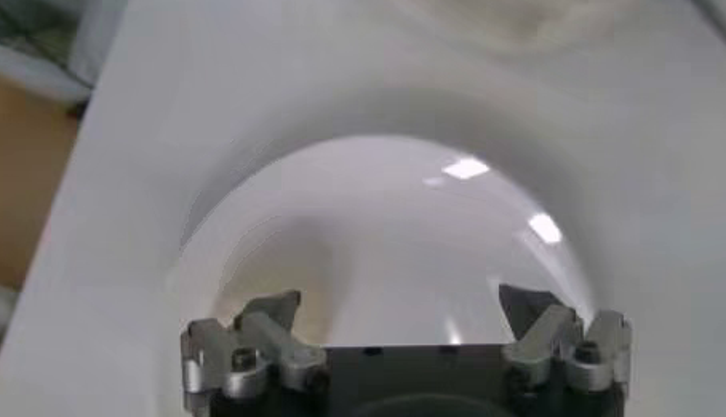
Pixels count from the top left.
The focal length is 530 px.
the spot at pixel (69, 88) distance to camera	37.8 inches
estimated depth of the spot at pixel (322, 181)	15.1 inches
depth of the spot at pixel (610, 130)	16.1 inches
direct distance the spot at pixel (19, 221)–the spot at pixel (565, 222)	46.0 inches
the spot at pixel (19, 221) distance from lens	45.9 inches
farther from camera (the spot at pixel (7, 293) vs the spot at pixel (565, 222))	the spot at pixel (7, 293)
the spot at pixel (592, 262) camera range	15.9 inches
